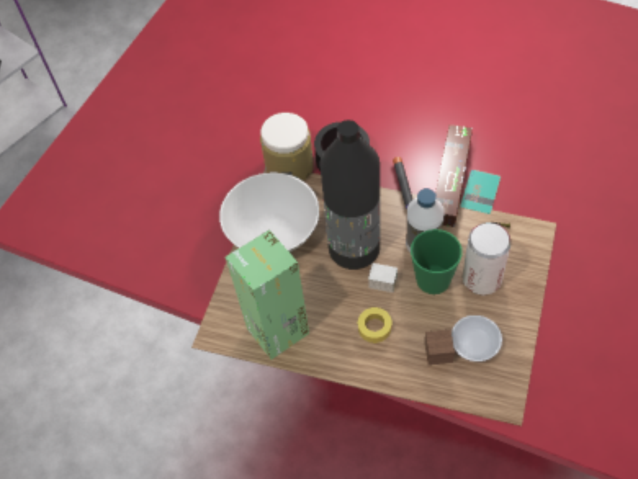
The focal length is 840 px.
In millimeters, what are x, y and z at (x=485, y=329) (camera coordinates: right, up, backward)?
(263, -143, -1314)

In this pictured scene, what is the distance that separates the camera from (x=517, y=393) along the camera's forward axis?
1.262m

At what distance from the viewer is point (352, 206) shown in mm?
1245

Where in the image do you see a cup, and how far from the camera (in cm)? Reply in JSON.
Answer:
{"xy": [435, 257], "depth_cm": 137.3}

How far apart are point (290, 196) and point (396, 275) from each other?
23.9cm

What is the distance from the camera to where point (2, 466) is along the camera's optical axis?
2.218 meters

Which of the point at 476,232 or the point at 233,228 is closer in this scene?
the point at 476,232

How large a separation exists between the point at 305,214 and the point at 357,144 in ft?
0.960

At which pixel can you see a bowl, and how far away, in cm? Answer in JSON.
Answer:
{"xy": [270, 210], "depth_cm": 146.8}

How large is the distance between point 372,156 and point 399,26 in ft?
1.959

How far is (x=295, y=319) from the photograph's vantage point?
1.273 meters

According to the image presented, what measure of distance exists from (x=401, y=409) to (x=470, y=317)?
97.1cm

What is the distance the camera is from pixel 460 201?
146.3 cm

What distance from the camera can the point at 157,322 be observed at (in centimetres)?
241.5

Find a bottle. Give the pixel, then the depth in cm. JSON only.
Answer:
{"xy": [422, 214], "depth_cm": 131.6}

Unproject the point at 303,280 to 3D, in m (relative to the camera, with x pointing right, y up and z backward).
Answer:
(-0.025, -0.068, -1.394)

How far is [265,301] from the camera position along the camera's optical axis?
1177 mm

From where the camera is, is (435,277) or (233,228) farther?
(233,228)

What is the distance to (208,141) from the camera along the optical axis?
1571mm
